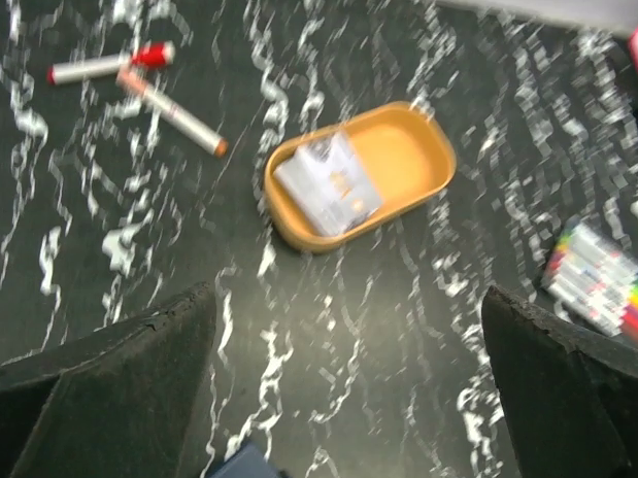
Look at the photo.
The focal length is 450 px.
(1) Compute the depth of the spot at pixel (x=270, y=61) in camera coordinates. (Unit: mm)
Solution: 488 mm
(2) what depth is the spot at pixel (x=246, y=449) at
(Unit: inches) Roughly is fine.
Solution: 14 in
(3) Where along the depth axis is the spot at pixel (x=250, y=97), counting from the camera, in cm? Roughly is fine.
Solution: 47 cm
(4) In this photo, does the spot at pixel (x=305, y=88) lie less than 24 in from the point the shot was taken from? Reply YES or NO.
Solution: YES
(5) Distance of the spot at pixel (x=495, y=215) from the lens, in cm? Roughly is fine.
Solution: 49 cm
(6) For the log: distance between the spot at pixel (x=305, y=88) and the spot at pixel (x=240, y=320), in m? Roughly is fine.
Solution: 0.26 m
